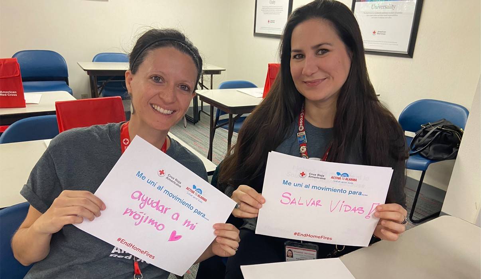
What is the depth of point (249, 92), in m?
3.432
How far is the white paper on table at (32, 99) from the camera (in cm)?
249.4
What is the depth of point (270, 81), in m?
2.750
